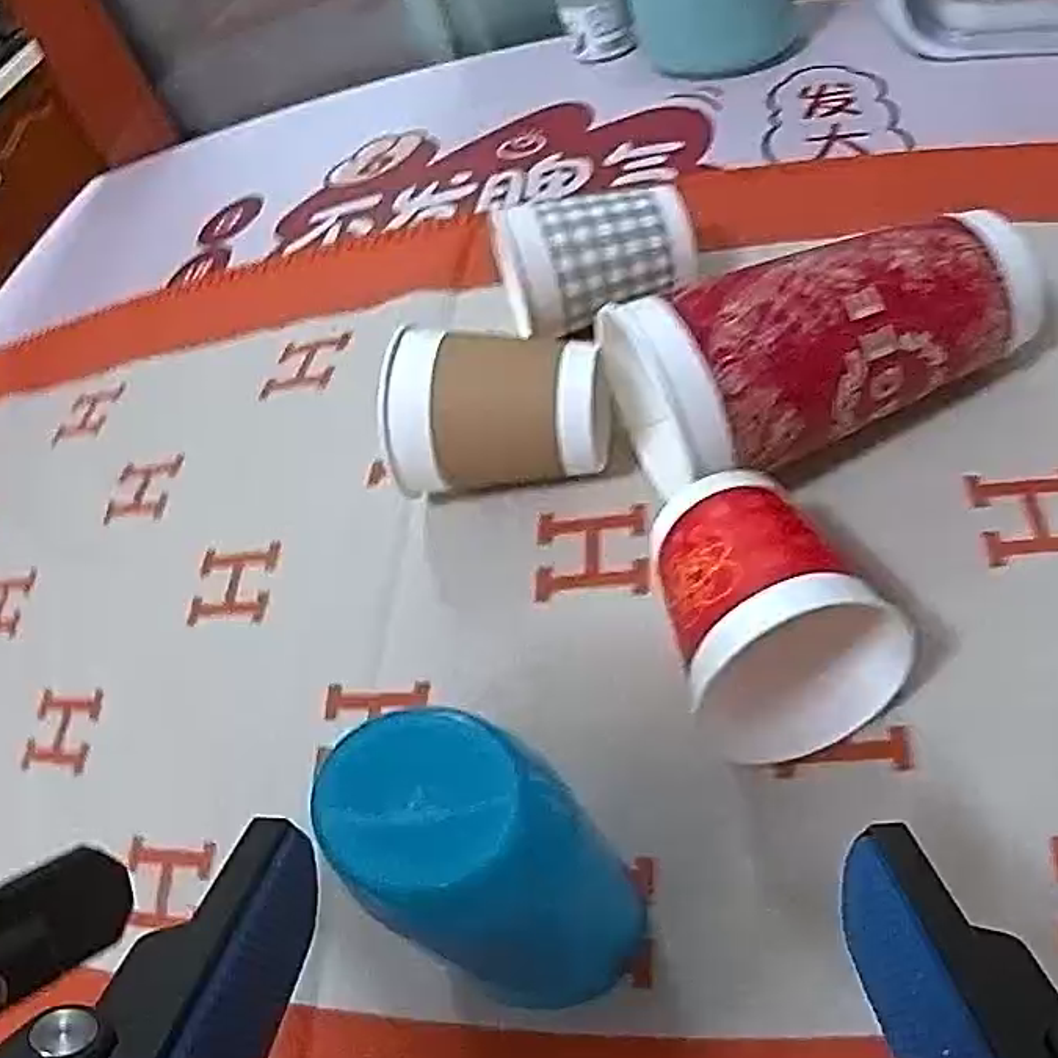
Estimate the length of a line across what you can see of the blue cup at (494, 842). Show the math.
Real size ≈ 5.9 cm
Edge pixels: (415, 945), (553, 766)
Size in pixels = √((553 - 415)² + (945 - 766)²) = 226 px
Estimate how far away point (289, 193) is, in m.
0.700
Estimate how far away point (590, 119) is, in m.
0.633
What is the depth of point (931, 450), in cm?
38.6
